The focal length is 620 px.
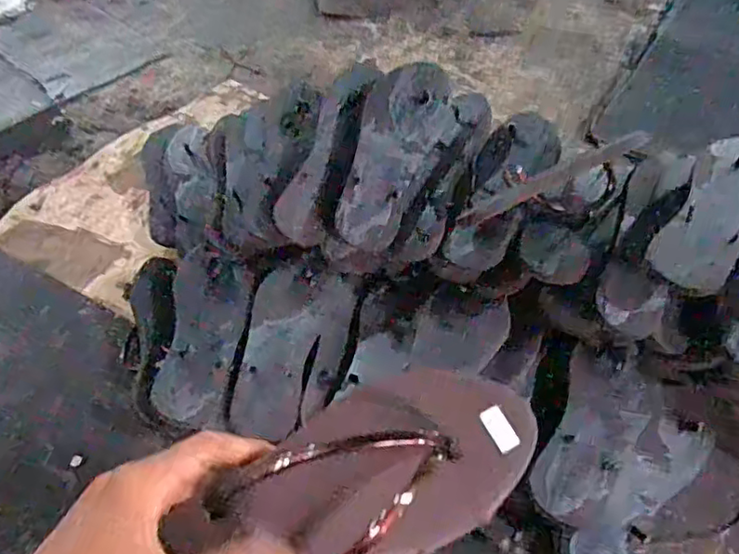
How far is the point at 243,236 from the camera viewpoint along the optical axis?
0.78 metres

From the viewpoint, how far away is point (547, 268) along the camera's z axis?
654 millimetres

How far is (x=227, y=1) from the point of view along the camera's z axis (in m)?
1.34

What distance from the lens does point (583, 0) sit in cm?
137.9

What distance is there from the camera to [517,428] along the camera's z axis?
0.35m

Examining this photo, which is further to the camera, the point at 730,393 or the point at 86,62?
the point at 86,62

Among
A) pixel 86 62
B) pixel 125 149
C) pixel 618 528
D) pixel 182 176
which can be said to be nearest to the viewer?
pixel 618 528

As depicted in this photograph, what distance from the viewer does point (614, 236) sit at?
635mm

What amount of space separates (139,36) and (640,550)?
1276 millimetres

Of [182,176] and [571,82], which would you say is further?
[571,82]

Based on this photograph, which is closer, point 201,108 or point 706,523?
point 706,523

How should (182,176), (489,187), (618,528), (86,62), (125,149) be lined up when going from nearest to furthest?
(618,528) → (489,187) → (182,176) → (125,149) → (86,62)

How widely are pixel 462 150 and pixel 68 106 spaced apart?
0.76 metres

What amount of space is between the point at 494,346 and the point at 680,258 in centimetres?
20.7

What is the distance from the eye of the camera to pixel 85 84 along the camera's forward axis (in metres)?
1.19

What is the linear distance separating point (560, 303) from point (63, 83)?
40.31 inches

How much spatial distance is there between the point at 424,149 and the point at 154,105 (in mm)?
639

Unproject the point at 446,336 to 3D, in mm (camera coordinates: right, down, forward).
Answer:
(86, 65, 689)

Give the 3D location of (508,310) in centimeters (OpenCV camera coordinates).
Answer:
(15.0, 3.6, 66.7)

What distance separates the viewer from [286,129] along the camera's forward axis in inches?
30.93

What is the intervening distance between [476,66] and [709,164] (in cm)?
64.1

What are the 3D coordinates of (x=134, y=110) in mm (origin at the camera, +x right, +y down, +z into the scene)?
(-419, -298, 1126)

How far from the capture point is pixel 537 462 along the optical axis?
611 mm
